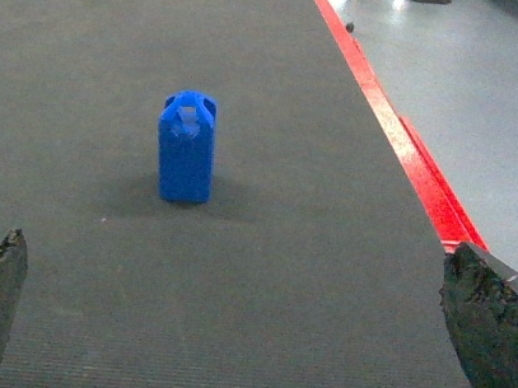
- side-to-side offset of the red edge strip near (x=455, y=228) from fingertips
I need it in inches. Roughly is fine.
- right: 8 in
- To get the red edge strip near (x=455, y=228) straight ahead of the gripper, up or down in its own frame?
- down
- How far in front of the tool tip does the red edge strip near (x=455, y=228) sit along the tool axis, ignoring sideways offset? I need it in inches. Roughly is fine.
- 10 in
